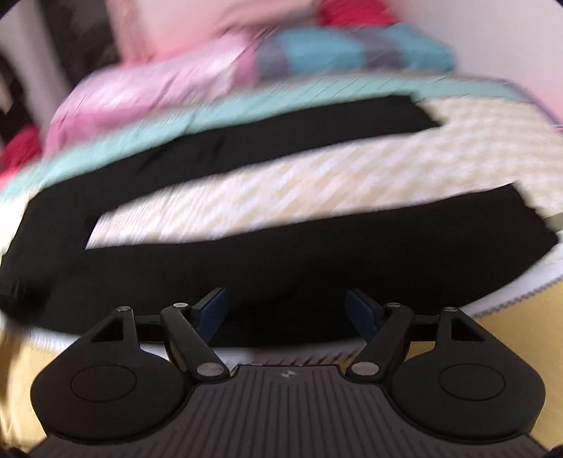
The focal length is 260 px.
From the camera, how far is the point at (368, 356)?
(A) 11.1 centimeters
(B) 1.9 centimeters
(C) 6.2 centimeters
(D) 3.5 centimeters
C
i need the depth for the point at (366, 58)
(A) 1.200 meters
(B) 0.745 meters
B
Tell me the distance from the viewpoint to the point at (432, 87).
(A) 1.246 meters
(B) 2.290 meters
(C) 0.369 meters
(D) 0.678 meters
C
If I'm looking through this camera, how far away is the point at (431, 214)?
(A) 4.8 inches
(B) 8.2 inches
B
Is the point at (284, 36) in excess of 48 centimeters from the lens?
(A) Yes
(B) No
A
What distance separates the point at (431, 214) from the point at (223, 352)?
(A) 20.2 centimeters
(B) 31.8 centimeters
A
